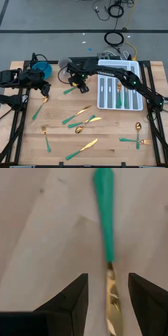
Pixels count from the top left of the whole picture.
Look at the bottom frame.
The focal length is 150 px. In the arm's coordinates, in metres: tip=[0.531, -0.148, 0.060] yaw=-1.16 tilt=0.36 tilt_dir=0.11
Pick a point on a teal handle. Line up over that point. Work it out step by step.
Teal handle: pixel (104, 206)
Going straight down, the gripper lands at: (96, 268)
Offset right in the picture: about 0.007 m
Offset up in the picture: about 0.069 m
Picture right, in the arm's axes = (cos(yaw), sin(yaw)) = (cos(-1.16), sin(-1.16)) = (0.399, -0.917)
Picture up, in the arm's axes = (-sin(yaw), cos(yaw)) = (0.917, 0.399)
Move = offset right * picture right + offset up * picture up = 0.007 * (0.399, -0.917) + 0.069 * (0.917, 0.399) = (0.066, 0.021) m
Target = tip + move = (0.531, -0.148) + (0.066, 0.021) = (0.597, -0.127) m
Length of the move = sqrt(0.066^2 + 0.021^2) = 0.069 m
Lined up already (within 0.02 m)? 0.069 >= 0.02, so no
